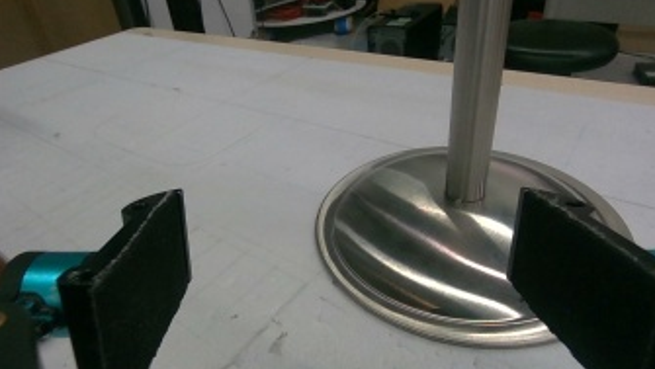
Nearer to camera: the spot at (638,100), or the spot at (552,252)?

the spot at (552,252)

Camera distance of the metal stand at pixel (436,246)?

19.6 cm

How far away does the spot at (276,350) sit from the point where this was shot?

16.5 cm

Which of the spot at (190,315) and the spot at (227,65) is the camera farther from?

the spot at (227,65)

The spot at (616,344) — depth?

7.2 cm

